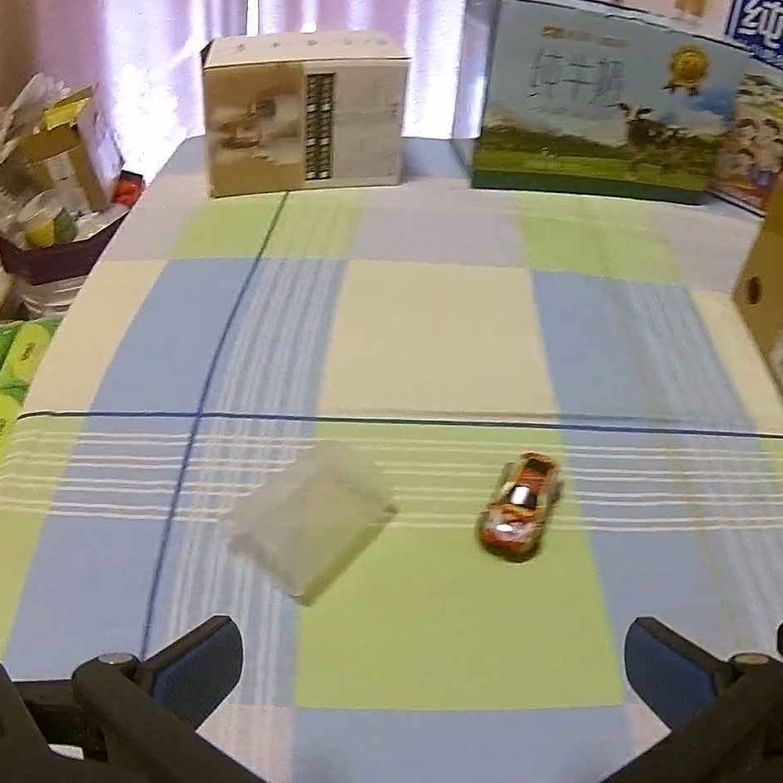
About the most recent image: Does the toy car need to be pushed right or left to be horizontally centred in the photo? Left
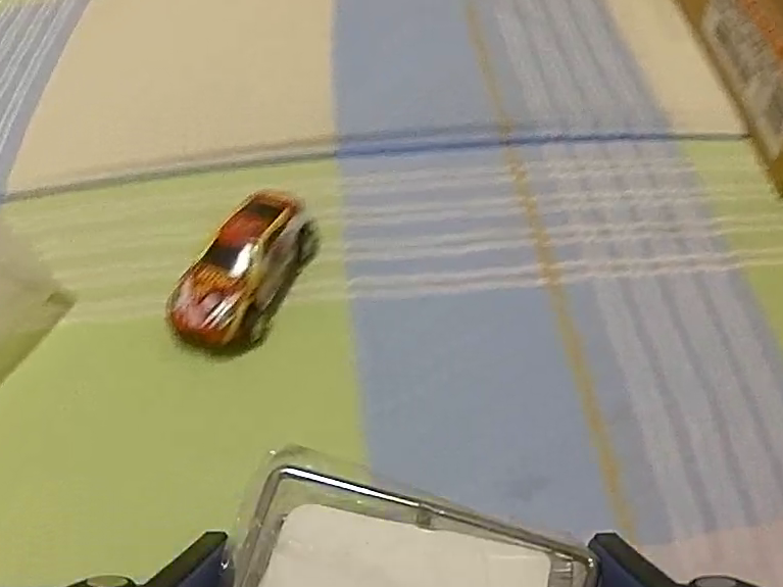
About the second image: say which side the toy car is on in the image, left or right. Left
